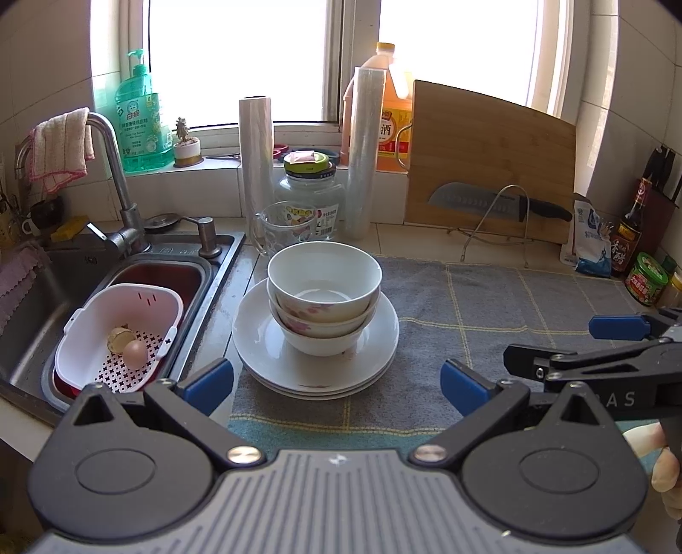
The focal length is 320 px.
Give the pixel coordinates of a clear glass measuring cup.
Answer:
[283,227]

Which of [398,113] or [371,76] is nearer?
[371,76]

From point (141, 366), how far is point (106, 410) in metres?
0.405

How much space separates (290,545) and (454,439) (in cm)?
4.4

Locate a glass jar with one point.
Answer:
[313,196]

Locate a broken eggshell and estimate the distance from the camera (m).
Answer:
[119, 337], 0.411 m

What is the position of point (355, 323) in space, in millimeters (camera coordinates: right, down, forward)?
(16, 34, 290)

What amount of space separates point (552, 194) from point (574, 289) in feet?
0.616

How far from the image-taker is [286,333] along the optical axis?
0.301 m

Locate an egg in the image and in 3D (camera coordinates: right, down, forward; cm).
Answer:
(136, 353), at (-29.5, 10.0, 39.2)

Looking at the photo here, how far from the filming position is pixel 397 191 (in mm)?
585

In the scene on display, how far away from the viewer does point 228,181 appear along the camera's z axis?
1.896ft

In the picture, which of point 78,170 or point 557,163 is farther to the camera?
point 557,163

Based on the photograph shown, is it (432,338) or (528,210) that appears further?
(528,210)

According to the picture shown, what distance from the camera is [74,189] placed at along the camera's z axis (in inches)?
21.85

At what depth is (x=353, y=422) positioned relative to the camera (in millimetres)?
296

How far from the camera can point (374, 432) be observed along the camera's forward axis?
0.287m

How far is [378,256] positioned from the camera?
52.8 centimetres

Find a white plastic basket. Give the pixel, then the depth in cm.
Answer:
(123, 307), 44.8 cm

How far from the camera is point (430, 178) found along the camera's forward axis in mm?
496

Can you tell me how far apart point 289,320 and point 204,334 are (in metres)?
0.161

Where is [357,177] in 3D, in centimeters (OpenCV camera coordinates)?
(3.3, -18.0, 50.8)

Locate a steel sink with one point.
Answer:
(54, 281)
